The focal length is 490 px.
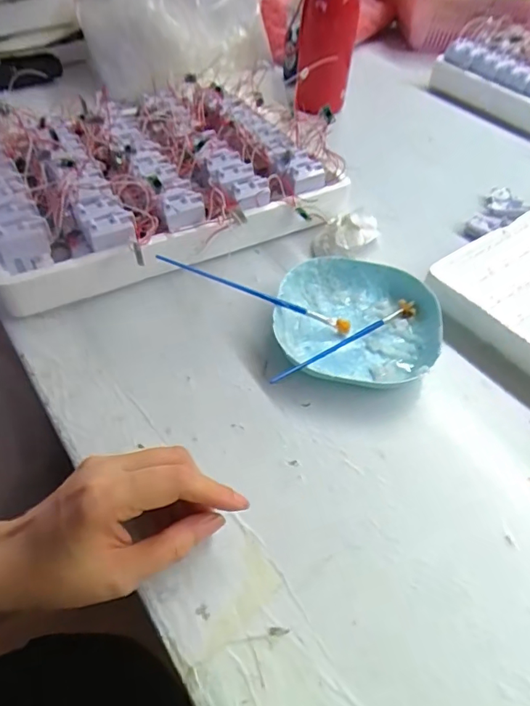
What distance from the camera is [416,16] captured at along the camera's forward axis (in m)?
0.834

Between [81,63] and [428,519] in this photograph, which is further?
[81,63]

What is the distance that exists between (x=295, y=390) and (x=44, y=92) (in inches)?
26.10

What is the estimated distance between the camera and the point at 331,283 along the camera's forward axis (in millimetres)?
444

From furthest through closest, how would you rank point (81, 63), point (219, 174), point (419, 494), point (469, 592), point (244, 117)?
1. point (81, 63)
2. point (244, 117)
3. point (219, 174)
4. point (419, 494)
5. point (469, 592)

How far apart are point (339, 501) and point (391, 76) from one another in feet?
2.517

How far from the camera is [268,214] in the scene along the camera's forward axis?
45.7cm

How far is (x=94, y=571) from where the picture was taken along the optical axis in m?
0.248

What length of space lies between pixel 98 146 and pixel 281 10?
1.817 feet

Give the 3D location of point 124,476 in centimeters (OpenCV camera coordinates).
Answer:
(-7.3, 6.5, 25.6)

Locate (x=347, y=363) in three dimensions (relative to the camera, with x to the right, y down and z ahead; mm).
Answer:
(66, 9, 389)

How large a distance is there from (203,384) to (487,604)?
233 millimetres

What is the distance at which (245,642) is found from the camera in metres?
0.261

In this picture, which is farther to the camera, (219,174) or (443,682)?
(219,174)

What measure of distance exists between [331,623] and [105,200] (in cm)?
36.3

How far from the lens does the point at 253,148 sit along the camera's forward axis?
48.9 centimetres

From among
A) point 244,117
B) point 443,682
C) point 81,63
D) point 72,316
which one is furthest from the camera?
point 81,63

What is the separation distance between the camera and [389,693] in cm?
25.1

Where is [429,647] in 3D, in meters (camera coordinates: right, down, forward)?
(0.089, 0.160, 0.264)

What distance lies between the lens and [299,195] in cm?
48.1

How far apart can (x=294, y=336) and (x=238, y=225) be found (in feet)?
0.395

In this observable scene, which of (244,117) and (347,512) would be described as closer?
(347,512)

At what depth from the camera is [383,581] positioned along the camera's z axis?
11.20 inches
